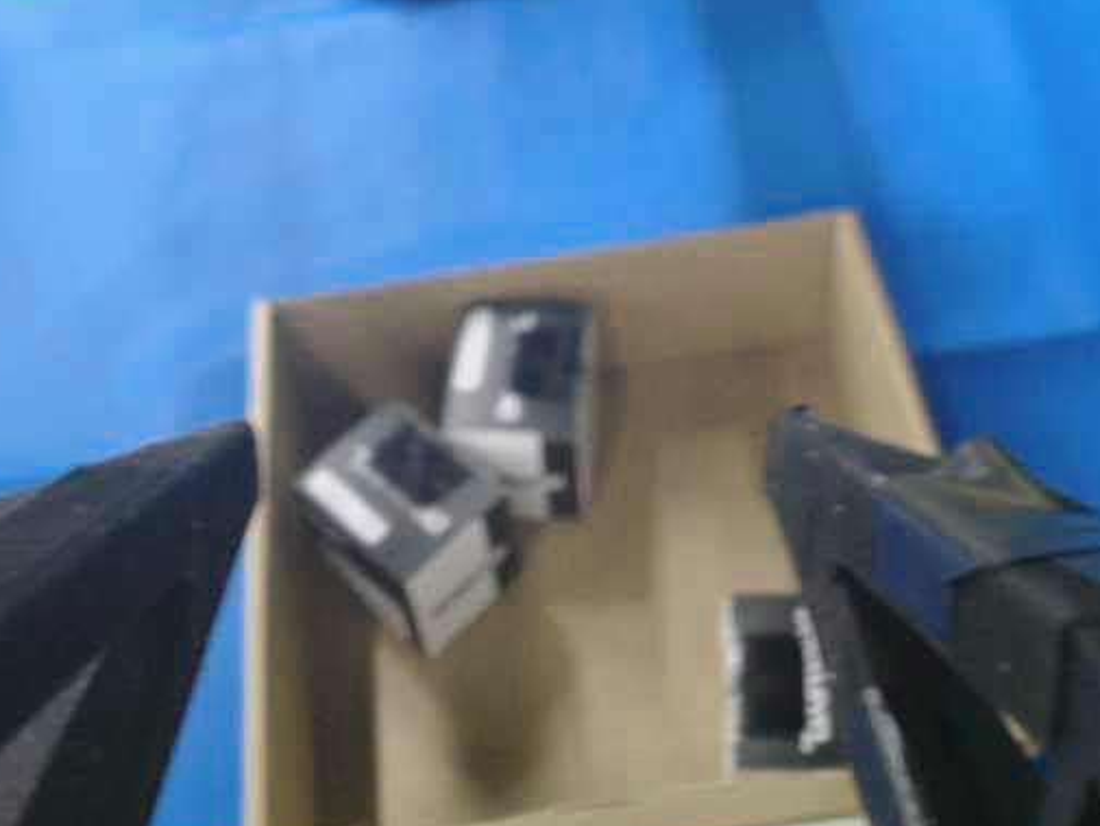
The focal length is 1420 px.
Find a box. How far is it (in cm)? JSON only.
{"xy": [408, 515], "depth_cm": 46.3}
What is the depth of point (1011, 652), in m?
0.098
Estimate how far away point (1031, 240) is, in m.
0.571
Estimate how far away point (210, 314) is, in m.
0.596
